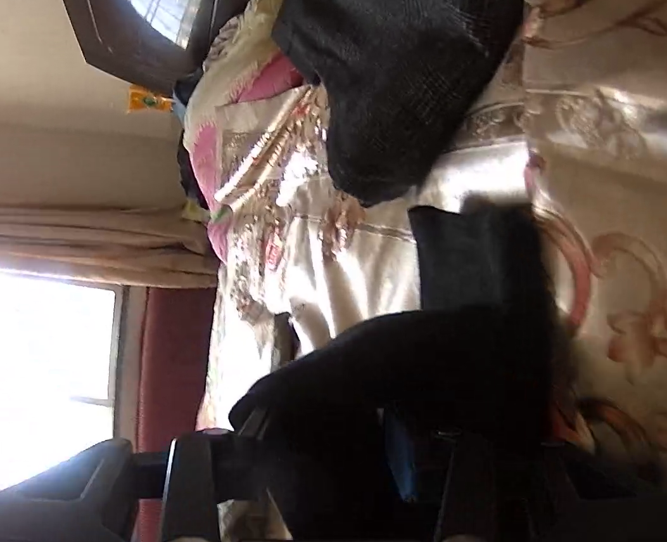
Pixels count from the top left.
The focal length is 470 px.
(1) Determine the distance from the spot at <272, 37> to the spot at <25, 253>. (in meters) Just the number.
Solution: 1.965
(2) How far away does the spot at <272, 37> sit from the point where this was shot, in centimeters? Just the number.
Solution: 61.5
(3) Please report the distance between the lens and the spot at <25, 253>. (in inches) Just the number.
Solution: 77.1
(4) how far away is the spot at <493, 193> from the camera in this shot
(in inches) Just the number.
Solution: 7.0
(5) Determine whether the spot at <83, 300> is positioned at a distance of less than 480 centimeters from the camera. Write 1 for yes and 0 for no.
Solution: 1
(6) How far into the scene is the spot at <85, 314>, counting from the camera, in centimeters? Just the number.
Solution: 225.9
